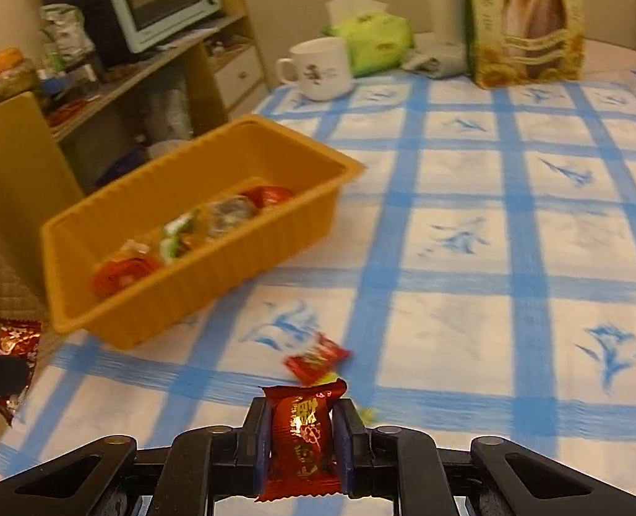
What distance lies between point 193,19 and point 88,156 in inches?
20.65

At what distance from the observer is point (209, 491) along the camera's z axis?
0.07 meters

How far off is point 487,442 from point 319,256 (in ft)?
1.05

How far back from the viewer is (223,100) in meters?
1.31

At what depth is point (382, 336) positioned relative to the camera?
1.048ft

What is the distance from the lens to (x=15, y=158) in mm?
806

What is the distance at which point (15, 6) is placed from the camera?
947 mm

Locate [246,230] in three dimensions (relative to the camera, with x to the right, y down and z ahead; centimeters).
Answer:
(-5.3, -2.0, 33.9)

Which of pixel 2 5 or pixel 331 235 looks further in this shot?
pixel 2 5

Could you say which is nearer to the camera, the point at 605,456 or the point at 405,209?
the point at 605,456

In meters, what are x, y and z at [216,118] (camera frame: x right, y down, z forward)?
(-0.298, -0.422, 1.321)

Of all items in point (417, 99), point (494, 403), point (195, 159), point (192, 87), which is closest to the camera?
point (494, 403)

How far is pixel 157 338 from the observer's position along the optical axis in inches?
14.33

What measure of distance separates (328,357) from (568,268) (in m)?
0.20

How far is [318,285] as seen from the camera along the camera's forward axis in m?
0.37

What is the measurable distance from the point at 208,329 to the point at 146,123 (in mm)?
1168

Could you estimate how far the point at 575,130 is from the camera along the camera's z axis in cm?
49.3

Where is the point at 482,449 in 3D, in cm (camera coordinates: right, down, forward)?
(3.3, 3.7, 8.1)

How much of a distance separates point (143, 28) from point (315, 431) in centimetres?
124.4

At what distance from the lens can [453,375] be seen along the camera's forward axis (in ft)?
0.93

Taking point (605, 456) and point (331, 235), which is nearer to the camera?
point (605, 456)

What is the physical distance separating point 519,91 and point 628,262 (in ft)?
1.23

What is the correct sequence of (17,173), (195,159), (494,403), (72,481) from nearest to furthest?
(72,481)
(494,403)
(195,159)
(17,173)
